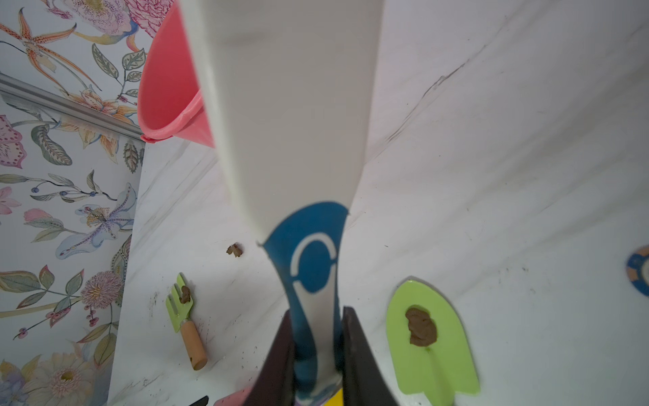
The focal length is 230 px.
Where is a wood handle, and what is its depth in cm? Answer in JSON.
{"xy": [197, 354], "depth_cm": 37.9}
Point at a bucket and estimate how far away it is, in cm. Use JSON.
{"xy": [165, 106], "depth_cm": 33.0}
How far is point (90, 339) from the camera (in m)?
0.585
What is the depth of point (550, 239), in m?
0.201
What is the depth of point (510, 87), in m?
0.239
